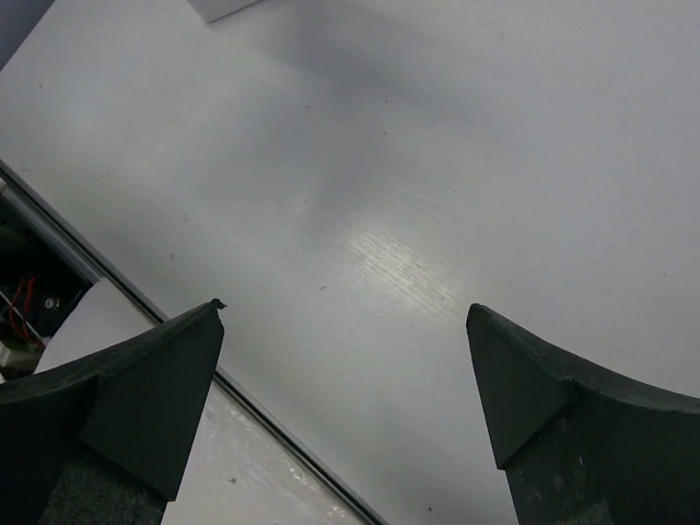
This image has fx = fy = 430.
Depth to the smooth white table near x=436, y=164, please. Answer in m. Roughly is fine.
0.36

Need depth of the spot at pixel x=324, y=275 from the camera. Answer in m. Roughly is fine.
0.36

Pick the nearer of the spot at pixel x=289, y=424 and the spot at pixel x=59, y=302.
spot at pixel x=289, y=424

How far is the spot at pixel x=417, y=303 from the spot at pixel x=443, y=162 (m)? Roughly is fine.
0.12

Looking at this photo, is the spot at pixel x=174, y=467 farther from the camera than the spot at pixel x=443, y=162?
No.

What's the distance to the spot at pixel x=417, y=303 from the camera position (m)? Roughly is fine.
0.34

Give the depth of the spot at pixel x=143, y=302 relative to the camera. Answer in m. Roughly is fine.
0.41

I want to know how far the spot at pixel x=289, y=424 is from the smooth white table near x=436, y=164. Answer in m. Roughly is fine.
0.25

